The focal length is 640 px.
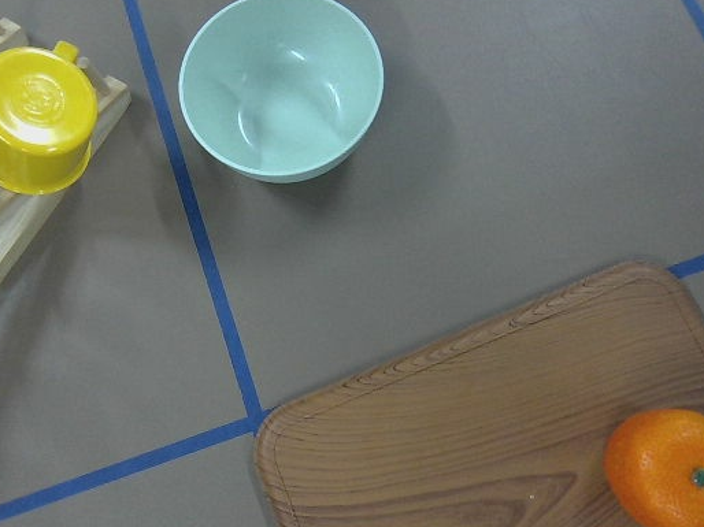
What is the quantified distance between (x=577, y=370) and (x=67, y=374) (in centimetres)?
33.8

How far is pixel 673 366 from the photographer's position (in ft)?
1.342

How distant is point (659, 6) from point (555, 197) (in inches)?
6.98

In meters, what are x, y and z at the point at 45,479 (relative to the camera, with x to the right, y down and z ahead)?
(-0.201, 0.142, 0.408)

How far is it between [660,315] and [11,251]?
1.438 ft

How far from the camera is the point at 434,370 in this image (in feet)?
1.345

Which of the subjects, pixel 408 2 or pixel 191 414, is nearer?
pixel 191 414

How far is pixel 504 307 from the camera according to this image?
0.432 metres

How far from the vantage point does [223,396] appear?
42.1 centimetres

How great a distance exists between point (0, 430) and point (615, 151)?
1.529ft

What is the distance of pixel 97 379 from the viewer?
426 millimetres

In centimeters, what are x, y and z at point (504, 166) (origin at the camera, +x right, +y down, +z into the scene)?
(10.8, -6.9, 45.9)

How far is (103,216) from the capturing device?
0.457m

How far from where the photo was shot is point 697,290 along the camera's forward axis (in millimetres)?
431

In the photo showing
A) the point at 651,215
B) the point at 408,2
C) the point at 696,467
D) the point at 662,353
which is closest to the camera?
the point at 696,467

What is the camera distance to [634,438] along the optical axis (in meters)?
0.359

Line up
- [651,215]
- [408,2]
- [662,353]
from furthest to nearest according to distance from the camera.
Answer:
[408,2]
[651,215]
[662,353]

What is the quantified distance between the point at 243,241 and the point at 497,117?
20.5 cm

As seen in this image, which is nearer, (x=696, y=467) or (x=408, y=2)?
(x=696, y=467)

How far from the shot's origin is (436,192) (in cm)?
45.6

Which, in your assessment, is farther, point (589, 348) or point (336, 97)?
point (336, 97)

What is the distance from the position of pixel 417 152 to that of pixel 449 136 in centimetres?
2.7

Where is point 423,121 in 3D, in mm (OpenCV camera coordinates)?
(52, -104, 471)
